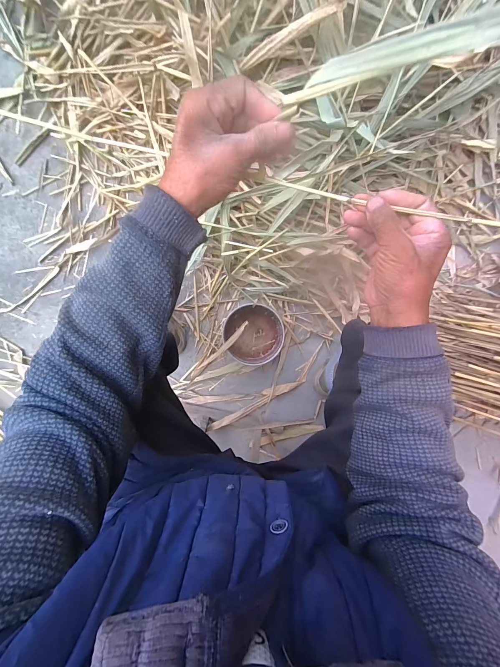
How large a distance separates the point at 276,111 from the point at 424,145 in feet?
2.01

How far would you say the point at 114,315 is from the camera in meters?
0.27

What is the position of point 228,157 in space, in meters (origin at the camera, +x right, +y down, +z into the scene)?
(-0.018, -0.146, 0.241)

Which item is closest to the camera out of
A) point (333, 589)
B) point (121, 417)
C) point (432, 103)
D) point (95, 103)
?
point (333, 589)

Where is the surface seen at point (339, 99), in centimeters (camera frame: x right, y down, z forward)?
(17.7, -46.3, 57.1)

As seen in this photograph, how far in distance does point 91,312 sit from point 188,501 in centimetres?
18.6

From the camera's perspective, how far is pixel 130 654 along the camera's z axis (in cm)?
12.5

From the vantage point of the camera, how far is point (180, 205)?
24.8cm

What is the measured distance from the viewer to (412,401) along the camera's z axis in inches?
11.27

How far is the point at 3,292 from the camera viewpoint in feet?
2.66

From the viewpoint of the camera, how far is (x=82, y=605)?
15.4 cm

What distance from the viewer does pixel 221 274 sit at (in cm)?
78.4

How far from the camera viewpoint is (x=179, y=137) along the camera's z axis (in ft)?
0.77

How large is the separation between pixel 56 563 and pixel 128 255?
0.23 m

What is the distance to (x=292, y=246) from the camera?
2.268 ft

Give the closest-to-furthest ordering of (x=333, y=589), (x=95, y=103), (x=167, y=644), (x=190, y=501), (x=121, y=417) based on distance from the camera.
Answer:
(x=167, y=644) → (x=333, y=589) → (x=190, y=501) → (x=121, y=417) → (x=95, y=103)

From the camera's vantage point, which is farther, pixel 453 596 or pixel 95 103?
pixel 95 103

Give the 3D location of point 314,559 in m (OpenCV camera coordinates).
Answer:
(0.052, 0.183, 0.233)

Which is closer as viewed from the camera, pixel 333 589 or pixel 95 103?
pixel 333 589

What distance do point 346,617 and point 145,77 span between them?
863mm

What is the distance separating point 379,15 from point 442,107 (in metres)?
0.21

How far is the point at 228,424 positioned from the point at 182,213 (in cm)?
69.0

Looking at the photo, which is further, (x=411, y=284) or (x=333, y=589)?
(x=411, y=284)
